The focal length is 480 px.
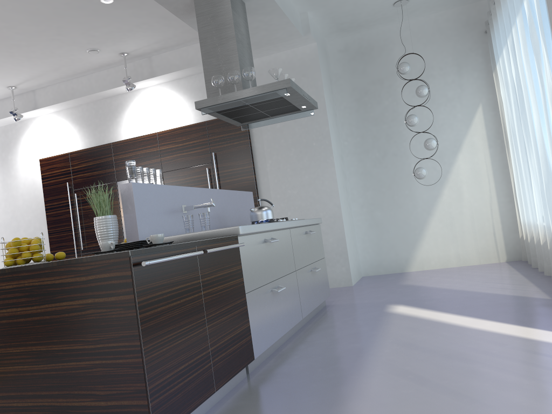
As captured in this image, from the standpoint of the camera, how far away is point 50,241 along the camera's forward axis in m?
7.58

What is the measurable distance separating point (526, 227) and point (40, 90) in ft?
23.3

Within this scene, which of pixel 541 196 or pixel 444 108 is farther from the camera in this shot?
pixel 444 108

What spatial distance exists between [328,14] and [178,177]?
300cm

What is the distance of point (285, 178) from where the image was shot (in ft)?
21.0

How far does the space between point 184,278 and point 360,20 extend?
211 inches

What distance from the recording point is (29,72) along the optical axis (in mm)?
6665

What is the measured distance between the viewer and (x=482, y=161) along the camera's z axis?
6.42 m

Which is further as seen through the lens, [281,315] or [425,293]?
[425,293]

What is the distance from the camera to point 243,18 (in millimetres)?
4810

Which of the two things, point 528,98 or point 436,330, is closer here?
point 436,330

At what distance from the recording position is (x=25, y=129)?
7.82m

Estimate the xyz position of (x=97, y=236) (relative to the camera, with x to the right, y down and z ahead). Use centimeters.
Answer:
(-117, 19, 313)

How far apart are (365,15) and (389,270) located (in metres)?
3.51

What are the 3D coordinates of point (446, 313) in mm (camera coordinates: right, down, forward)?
(1362, 850, 3817)

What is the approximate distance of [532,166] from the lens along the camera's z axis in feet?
15.7

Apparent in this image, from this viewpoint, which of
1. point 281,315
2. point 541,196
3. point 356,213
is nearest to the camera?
point 281,315

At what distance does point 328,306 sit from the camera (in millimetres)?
4889

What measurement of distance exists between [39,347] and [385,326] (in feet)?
8.15

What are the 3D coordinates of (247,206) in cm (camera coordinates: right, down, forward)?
(-30, 0, 505)

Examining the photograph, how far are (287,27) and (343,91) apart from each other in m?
1.66

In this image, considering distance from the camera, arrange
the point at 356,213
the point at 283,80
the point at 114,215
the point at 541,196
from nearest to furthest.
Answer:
the point at 114,215 → the point at 283,80 → the point at 541,196 → the point at 356,213

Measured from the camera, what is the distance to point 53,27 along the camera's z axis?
548cm
